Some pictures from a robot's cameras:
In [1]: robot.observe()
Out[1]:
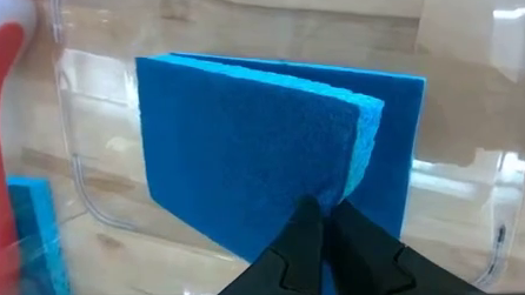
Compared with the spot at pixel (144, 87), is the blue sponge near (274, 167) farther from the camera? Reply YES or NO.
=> NO
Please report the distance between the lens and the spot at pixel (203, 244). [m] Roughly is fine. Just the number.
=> 0.21
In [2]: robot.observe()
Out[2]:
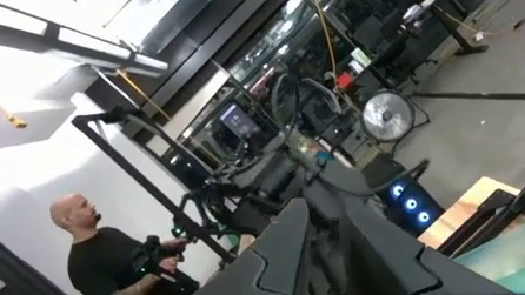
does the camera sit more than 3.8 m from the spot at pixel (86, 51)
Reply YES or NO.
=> NO
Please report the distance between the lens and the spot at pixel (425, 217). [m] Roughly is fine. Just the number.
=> 2.23
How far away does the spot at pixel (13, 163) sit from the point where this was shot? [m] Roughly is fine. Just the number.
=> 3.66
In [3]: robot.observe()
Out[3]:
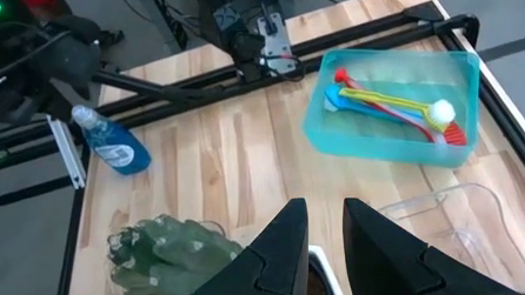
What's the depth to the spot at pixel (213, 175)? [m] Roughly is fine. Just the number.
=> 0.67
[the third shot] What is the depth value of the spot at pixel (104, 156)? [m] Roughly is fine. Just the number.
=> 0.69
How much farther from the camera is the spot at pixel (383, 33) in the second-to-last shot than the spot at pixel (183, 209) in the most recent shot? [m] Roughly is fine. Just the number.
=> 3.65
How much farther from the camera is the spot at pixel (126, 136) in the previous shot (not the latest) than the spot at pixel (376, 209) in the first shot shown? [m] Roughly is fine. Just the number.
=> 3.89
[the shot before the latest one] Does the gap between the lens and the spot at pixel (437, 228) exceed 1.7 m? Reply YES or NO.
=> NO
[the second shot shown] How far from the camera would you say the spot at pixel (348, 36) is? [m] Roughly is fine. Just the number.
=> 4.51
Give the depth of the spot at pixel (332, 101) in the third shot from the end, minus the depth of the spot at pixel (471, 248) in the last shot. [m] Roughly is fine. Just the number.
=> -0.38
